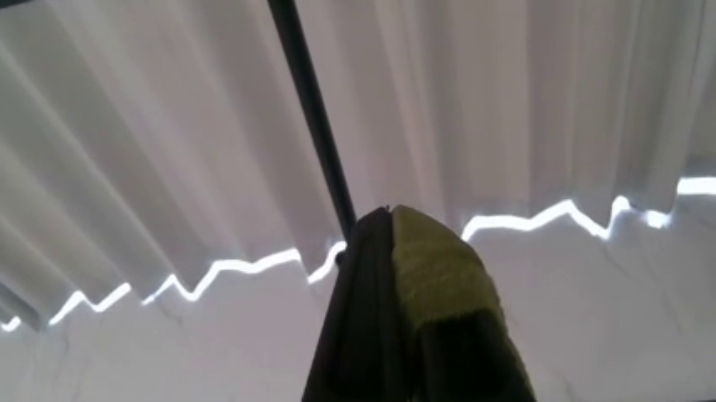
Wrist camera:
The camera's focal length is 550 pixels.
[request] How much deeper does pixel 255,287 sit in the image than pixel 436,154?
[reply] Around 25 centimeters.
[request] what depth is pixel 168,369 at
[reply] Around 145 centimeters.
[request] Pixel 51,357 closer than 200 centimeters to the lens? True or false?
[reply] True.
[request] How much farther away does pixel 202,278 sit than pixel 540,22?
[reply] Around 49 centimeters.
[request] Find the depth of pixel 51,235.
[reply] Around 149 centimeters.
